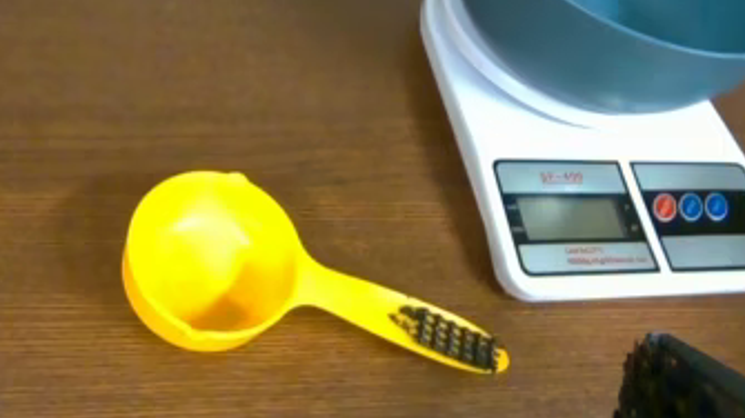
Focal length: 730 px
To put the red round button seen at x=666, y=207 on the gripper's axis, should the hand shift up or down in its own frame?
down
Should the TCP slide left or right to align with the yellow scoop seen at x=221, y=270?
left
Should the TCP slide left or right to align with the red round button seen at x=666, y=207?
right
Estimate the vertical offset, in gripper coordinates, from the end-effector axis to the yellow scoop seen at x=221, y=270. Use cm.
down by 10.8 centimeters
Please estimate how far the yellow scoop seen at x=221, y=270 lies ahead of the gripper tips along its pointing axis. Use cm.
about 15.6 centimeters
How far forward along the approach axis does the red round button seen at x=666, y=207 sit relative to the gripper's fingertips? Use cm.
about 21.2 centimeters
